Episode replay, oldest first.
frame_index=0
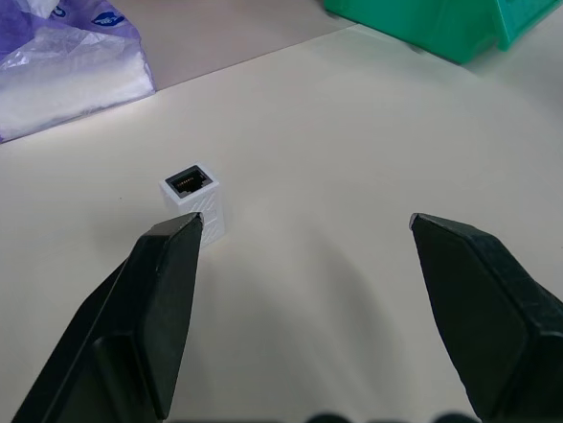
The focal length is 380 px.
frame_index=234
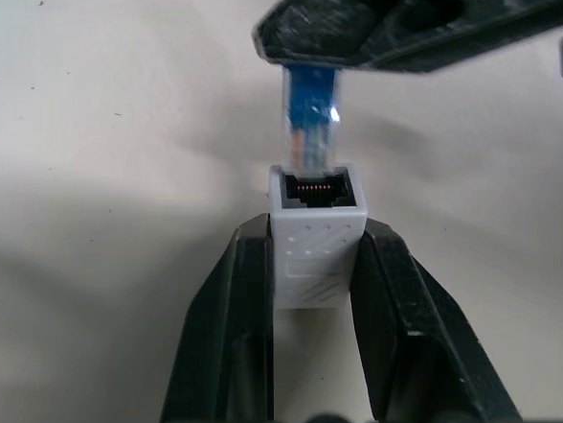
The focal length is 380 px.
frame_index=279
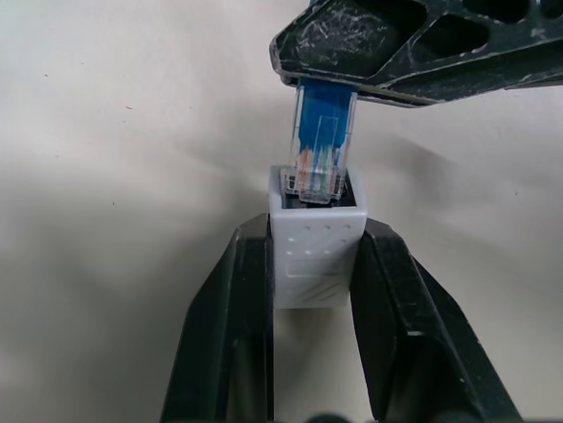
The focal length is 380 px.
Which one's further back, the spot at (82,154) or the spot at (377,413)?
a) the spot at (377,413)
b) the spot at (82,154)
b

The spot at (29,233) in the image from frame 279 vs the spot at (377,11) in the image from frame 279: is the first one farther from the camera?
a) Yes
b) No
a

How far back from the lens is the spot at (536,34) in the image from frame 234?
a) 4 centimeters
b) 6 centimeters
b

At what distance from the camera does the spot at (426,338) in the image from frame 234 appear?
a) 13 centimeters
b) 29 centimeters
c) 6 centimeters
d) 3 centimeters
c

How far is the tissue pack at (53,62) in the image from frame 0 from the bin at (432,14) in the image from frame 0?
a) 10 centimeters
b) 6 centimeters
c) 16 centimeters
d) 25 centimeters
d

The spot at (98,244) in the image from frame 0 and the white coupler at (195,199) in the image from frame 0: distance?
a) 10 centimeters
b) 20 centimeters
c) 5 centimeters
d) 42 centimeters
c

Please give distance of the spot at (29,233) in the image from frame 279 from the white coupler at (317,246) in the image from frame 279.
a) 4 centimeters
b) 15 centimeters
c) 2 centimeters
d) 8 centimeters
d

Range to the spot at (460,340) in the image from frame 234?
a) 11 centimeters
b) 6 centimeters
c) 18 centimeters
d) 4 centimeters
b

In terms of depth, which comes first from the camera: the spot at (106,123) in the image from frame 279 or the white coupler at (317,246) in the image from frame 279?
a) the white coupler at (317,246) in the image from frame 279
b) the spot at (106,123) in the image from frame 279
a

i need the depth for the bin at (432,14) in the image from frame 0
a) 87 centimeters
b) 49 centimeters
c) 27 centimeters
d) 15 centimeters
c

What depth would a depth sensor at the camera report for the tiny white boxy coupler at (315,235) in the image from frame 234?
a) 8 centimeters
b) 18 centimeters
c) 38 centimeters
a

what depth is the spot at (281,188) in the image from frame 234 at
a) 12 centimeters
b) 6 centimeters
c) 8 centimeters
c

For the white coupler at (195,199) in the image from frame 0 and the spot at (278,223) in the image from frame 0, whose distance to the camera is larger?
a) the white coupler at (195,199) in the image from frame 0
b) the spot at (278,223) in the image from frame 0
b

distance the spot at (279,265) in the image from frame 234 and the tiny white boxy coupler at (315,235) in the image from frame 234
1 centimeter

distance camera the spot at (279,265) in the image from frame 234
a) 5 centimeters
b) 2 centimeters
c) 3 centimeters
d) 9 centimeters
d

